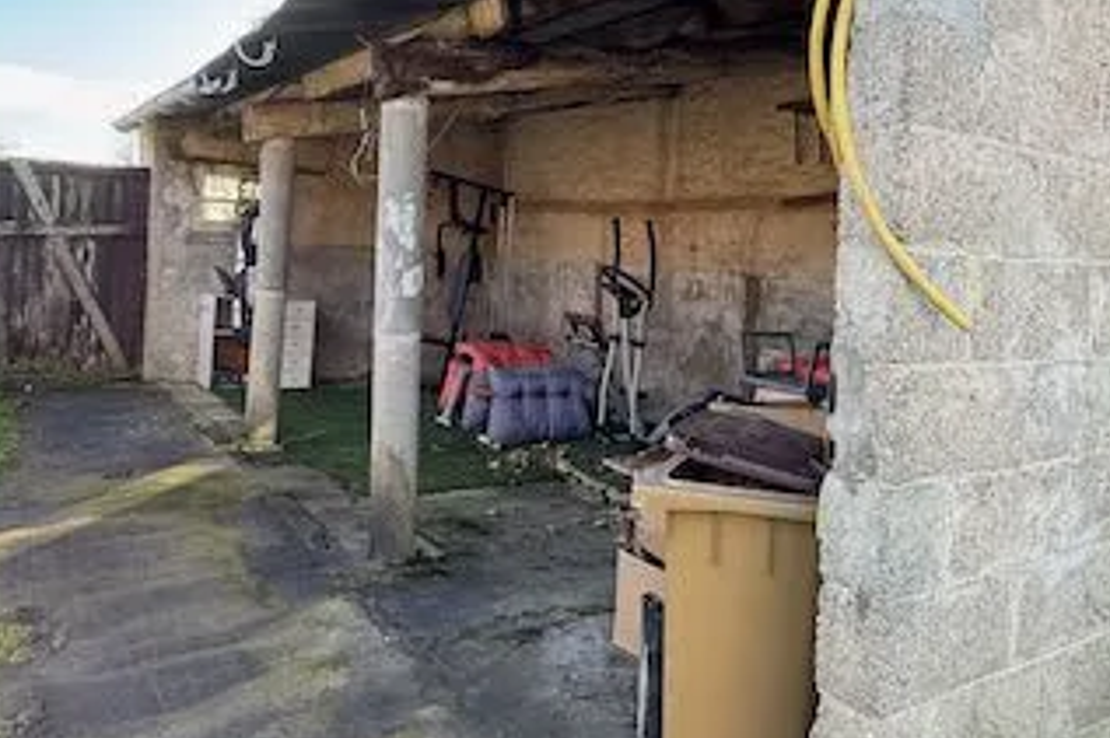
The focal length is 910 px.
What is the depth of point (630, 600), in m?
3.357
